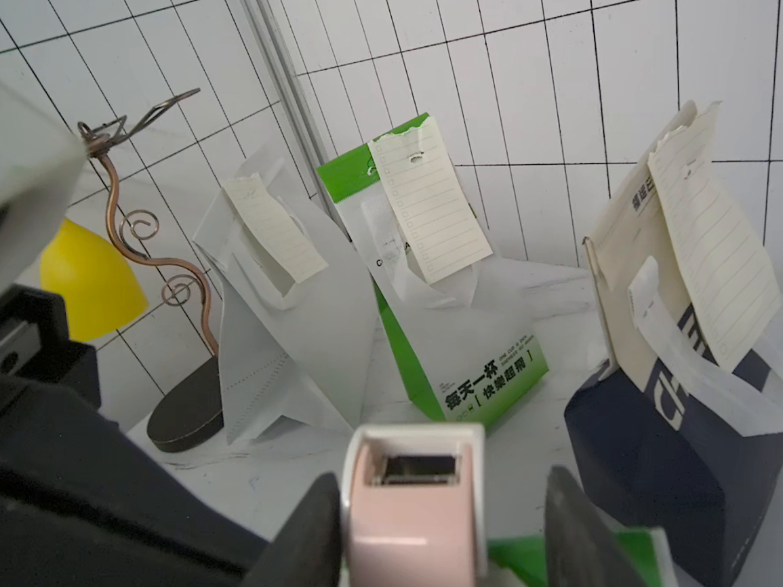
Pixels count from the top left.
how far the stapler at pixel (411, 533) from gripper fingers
1.2 cm
